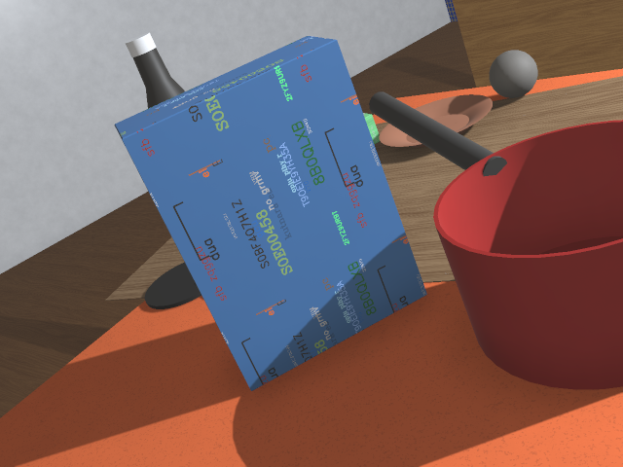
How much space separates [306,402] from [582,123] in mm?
437

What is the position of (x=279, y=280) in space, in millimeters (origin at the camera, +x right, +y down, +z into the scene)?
(-23, 34, 516)

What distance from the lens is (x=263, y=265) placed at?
50.8 cm

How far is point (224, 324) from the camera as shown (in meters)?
0.511

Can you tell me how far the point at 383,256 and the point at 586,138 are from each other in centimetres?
16.7

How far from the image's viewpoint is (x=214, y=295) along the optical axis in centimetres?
50.2

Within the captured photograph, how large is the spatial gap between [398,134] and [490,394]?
19.41 inches

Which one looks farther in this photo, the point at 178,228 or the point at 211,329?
the point at 211,329

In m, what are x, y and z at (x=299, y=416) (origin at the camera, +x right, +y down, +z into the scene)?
(-0.008, 0.126, 0.491)

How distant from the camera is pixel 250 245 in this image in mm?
500

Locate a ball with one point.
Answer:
(513, 74)

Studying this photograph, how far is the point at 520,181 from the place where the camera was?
52.5 centimetres

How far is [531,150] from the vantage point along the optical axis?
51.6cm

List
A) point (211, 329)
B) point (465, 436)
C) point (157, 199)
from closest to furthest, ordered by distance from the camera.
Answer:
point (465, 436) → point (157, 199) → point (211, 329)

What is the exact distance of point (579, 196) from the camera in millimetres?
527

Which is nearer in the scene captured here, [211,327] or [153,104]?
[211,327]

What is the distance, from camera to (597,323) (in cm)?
38.9

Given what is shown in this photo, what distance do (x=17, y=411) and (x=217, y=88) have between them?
0.367 meters
